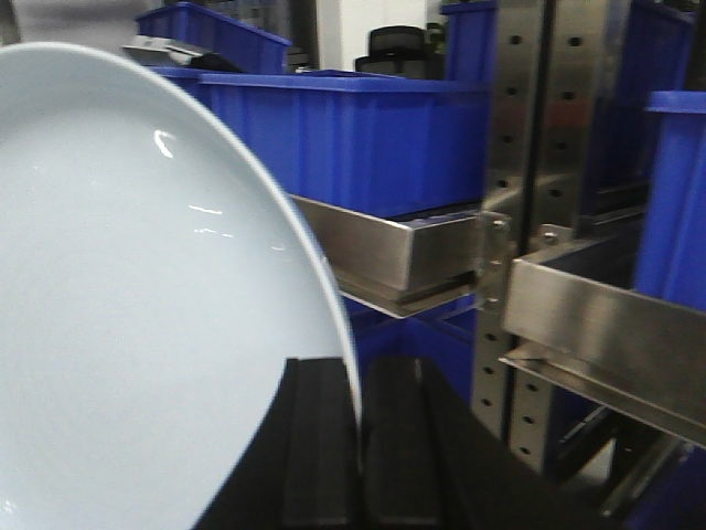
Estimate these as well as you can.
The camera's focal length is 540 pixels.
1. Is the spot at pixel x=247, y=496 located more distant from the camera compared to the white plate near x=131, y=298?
No
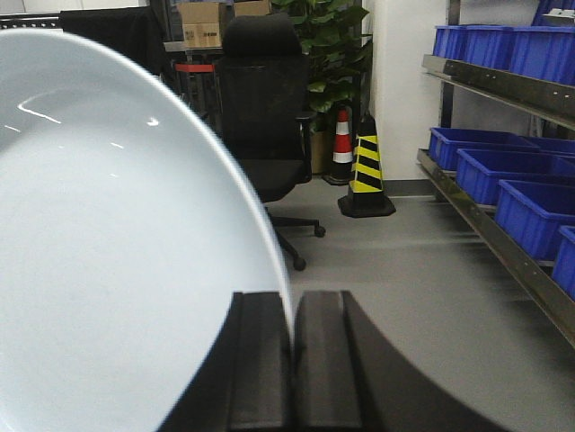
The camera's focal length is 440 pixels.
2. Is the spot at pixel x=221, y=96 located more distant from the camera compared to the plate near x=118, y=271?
Yes
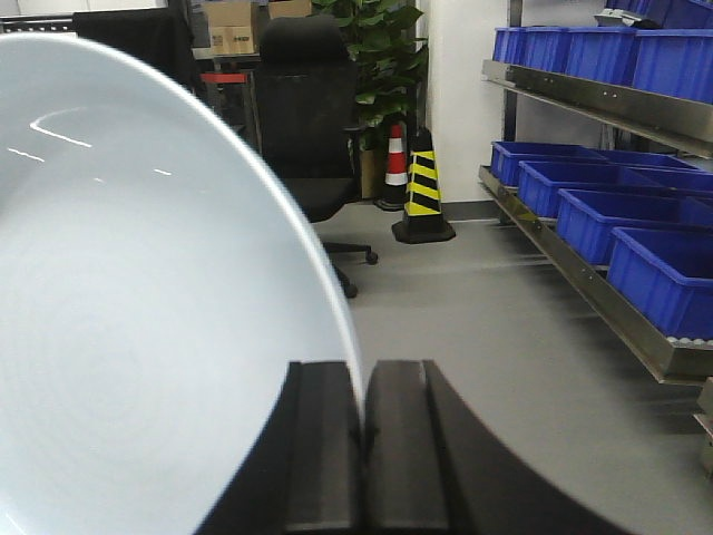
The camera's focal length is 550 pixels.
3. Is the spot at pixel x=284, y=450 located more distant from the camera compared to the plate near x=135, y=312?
No
